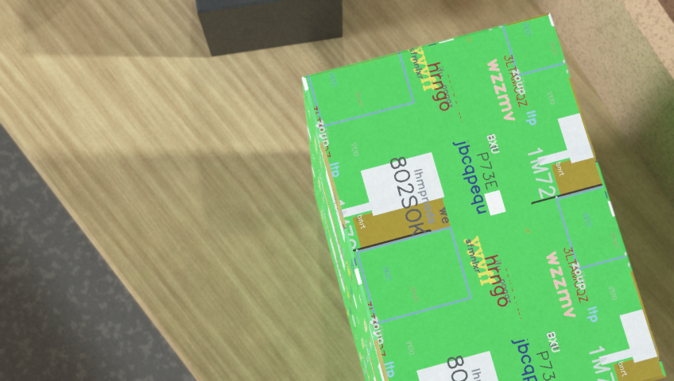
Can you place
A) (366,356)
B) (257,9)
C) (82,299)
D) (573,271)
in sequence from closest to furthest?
(573,271) → (366,356) → (257,9) → (82,299)

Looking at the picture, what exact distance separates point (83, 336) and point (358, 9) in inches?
38.19

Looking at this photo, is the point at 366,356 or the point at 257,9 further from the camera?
the point at 257,9

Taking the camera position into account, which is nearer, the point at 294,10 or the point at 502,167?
the point at 502,167

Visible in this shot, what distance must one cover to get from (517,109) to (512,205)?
0.084 feet

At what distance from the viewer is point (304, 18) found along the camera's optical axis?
479 mm

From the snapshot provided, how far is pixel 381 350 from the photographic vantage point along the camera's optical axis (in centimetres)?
32.6

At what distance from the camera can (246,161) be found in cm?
49.8

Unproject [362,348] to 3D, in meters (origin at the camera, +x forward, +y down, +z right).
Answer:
(0.426, 0.052, 0.008)

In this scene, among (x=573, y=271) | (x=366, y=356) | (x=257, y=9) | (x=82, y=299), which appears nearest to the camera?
(x=573, y=271)

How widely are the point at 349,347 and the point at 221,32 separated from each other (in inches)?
5.01

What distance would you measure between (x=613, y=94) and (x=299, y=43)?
0.12 m

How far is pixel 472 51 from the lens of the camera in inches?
13.48

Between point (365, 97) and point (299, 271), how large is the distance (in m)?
0.16

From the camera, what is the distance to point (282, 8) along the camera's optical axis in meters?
0.47

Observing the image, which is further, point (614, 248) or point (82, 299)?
point (82, 299)

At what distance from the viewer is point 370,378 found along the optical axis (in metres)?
0.42

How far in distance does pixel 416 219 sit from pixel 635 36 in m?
0.14

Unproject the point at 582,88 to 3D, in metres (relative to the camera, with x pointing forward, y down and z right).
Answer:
(0.503, -0.040, 0.096)

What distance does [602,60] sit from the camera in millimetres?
478

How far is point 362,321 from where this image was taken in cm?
36.6

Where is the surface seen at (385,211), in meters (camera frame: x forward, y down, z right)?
(0.334, 0.005, 0.012)

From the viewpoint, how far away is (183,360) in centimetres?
48.3
